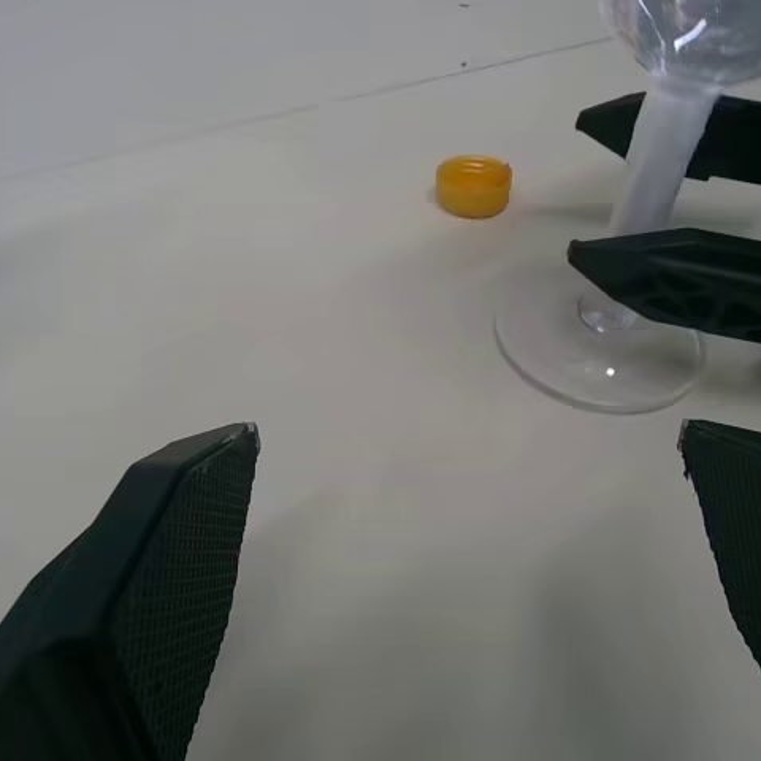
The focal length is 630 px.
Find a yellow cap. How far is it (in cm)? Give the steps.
Location: (473, 184)
Opposite edges: (435, 187), (511, 187)
Apparent size = 511 - 435 = 76 px
Physical size ≈ 2.9 cm
Distance from the camera = focal length × physical size / apparent size = 630 × 2.9 / 76 = 24.0 cm
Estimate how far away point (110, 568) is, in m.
0.06
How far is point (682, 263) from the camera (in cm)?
15.4
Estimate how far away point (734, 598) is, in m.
0.09
